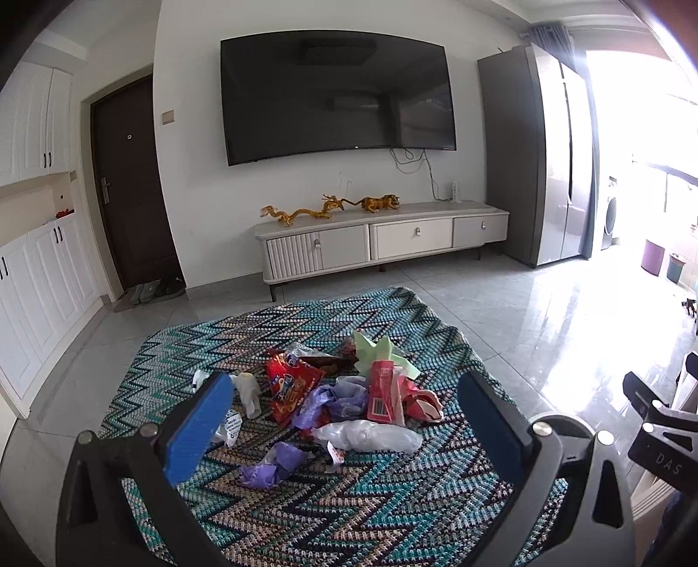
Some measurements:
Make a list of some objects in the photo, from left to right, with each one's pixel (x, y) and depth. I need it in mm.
1. white crumpled plastic: [247, 385], 307 mm
2. purple plastic wrapper: [283, 458], 216 mm
3. black television: [284, 93], 1224 mm
4. red snack bag: [291, 379], 313 mm
5. purple plastic wrapper: [306, 416], 244 mm
6. gold dragon figurine: [331, 202], 1567 mm
7. purple plastic wrapper: [350, 393], 271 mm
8. white TV cabinet: [356, 238], 1522 mm
9. white crumpled plastic: [360, 435], 237 mm
10. green paper: [367, 351], 333 mm
11. gold dragon figurine: [372, 205], 1604 mm
12. red snack bag: [380, 410], 267 mm

